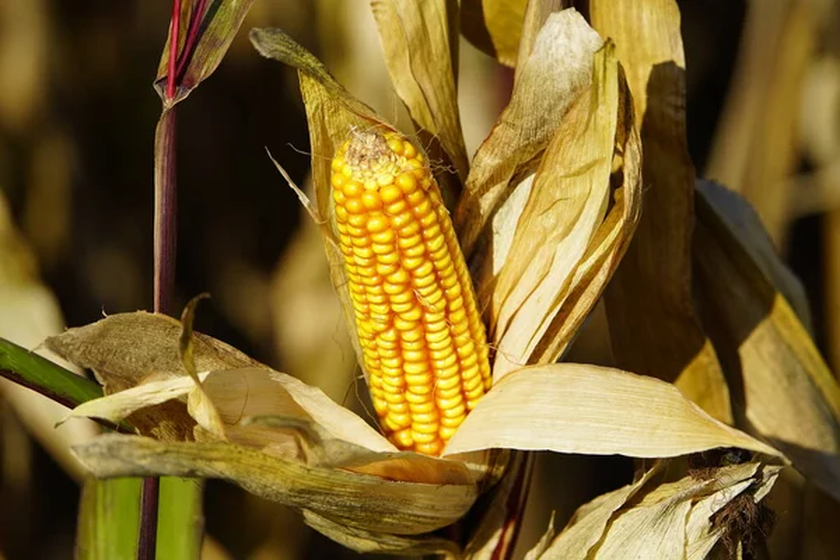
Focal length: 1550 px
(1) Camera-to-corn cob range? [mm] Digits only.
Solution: 640
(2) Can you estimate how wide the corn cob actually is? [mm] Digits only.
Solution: 49
